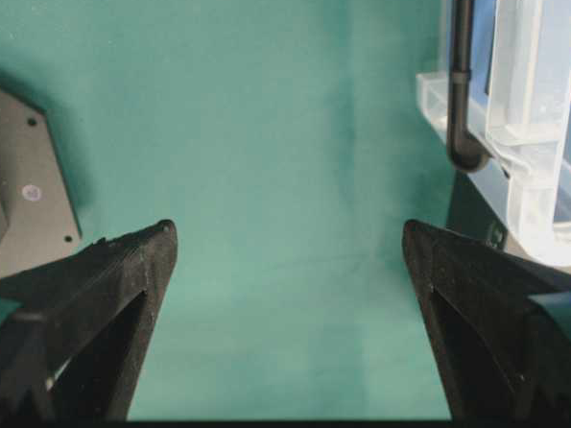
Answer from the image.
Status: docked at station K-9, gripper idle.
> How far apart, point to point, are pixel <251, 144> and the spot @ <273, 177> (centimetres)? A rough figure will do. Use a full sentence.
Measured point to point, pixel <251, 144> and the spot @ <273, 177> are 3 cm apart.
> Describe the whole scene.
A plain green surface fills most of the view, with nothing in its middle. A grey metal plate with small holes or screws is at the left edge, and clear plastic parts with a black rod-like piece are at the upper right. Two dark gripper fingers reach in from the lower corners.
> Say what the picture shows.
The picture shows a mostly bare green surface between two dark gripper fingers, with a grey metal plate on the left and a clear plastic object on the right.
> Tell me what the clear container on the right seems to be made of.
It seems to be made of clear plastic.
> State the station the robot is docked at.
Station K-9.
